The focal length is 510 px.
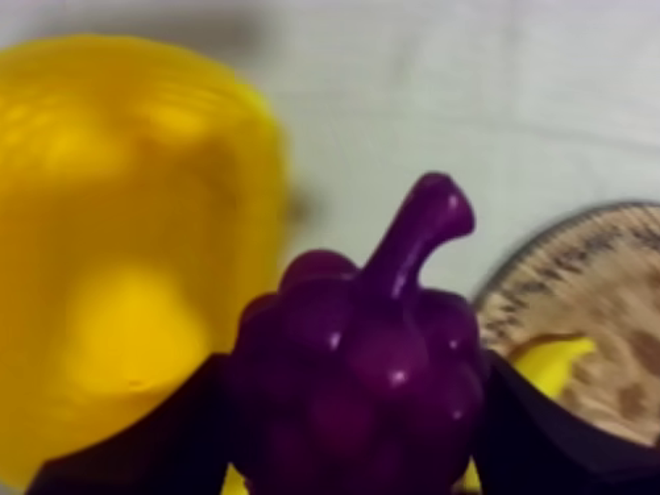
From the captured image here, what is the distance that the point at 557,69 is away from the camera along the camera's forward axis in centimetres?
30.8

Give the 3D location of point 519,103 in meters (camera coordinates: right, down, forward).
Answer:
(0.125, -0.096, 0.311)

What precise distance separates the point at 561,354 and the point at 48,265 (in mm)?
347

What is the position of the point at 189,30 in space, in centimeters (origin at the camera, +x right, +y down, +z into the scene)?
(-9.1, -14.0, 29.9)

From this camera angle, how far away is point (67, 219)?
12.02 inches

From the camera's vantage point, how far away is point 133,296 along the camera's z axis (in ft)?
1.04

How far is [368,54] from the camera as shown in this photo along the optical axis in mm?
305

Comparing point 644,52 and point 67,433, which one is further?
point 644,52

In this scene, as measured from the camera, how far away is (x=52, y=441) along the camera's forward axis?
0.856ft

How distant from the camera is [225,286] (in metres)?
0.32

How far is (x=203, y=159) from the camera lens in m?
0.31

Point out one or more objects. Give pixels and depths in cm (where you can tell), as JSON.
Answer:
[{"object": "grapes", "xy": [358, 370]}, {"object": "basket", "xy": [55, 303], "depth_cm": 30.8}]

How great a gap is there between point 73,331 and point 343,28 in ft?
0.89

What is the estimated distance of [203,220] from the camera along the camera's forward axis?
1.026ft

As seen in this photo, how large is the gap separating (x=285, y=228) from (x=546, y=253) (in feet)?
0.56

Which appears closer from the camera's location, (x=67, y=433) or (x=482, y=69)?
(x=67, y=433)

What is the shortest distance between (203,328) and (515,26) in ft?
0.95
